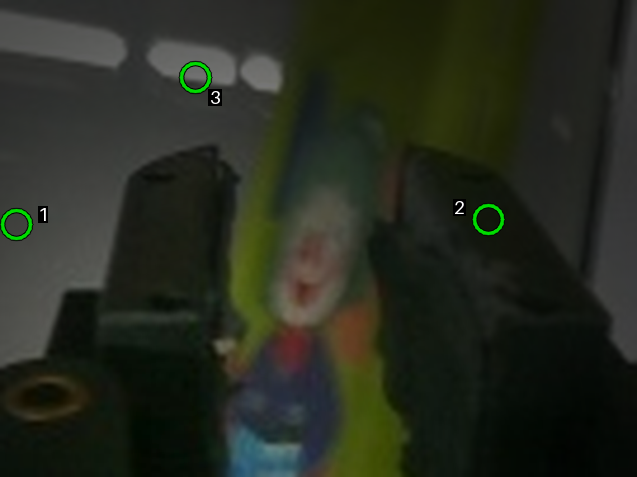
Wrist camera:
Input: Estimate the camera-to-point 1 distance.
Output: Roughly 0.206 meters
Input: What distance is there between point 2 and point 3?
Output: Roughly 0.133 meters
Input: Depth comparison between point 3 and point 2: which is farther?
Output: Point 3
